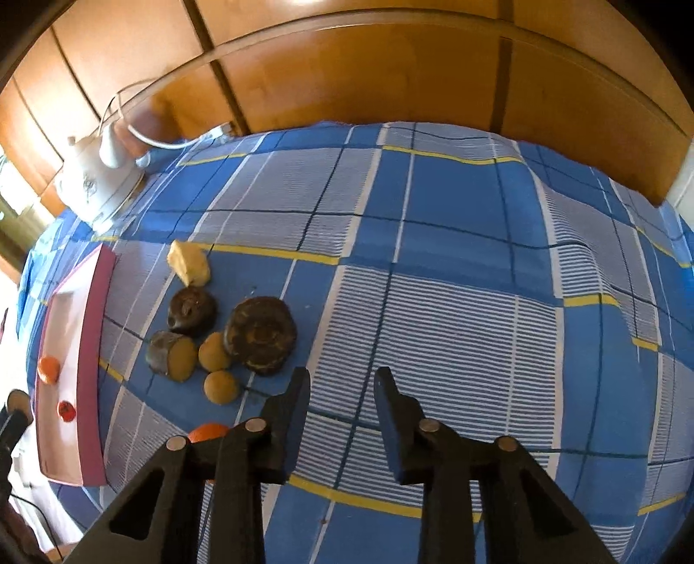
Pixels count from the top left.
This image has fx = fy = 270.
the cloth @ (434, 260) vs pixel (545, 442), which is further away the cloth @ (434, 260)
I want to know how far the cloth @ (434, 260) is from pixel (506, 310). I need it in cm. approx. 6.4 centimeters
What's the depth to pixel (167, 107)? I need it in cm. approx. 30.5 centimeters
